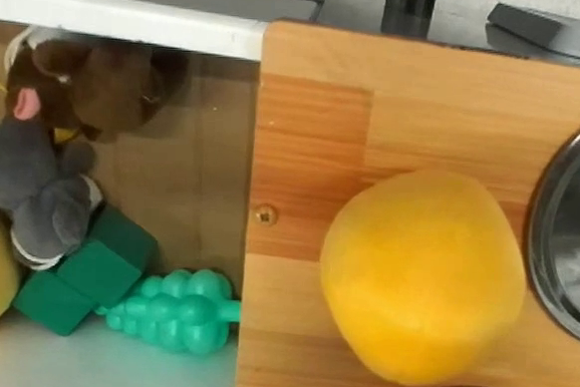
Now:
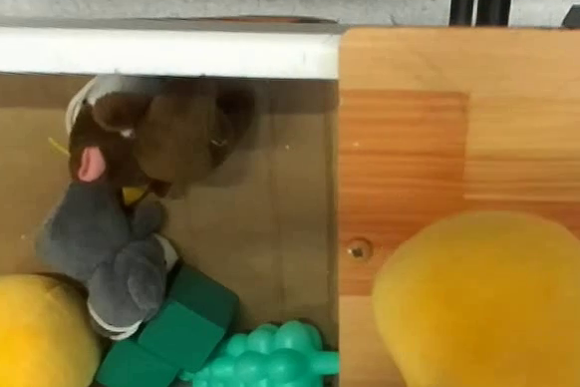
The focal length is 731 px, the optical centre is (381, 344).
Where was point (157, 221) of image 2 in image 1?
[86, 163]
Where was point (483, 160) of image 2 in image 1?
[380, 149]
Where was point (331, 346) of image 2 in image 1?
[237, 297]
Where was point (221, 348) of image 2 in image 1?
[136, 288]
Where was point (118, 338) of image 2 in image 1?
[38, 268]
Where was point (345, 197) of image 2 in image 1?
[258, 167]
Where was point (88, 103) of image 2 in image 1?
[28, 45]
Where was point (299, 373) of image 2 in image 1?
[207, 318]
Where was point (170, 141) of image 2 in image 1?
[104, 92]
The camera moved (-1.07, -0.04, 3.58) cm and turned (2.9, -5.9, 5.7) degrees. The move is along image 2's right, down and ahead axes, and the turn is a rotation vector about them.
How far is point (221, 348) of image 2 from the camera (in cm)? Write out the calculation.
Match in image 1: (136, 288)
Lens distortion: small
With the camera's turn undone = (136, 288) rotated by (-2.9, 5.9, -5.7) degrees = (215, 346)
Parallax in x = 215 - 221 = -6 px, too small to triangulate
Depth by eye ≈ 33.3 cm
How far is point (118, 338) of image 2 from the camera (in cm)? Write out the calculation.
Match in image 1: (38, 268)
Lens distortion: small
With the camera's turn undone = (38, 268) rotated by (-2.9, 5.9, -5.7) degrees = (123, 337)
Parallax in x = 123 - 118 = 5 px, too small to triangulate
Depth by eye ≈ 31.7 cm
